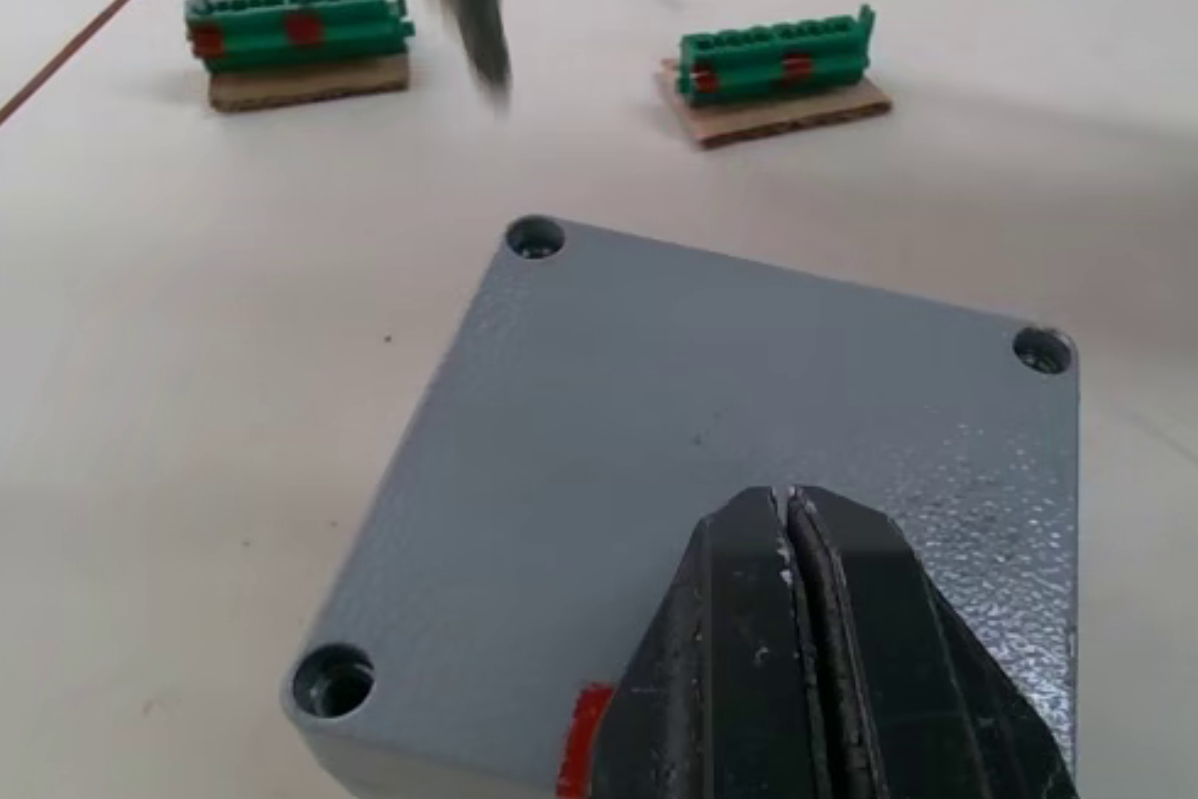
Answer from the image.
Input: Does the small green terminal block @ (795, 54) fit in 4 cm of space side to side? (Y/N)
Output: Y.
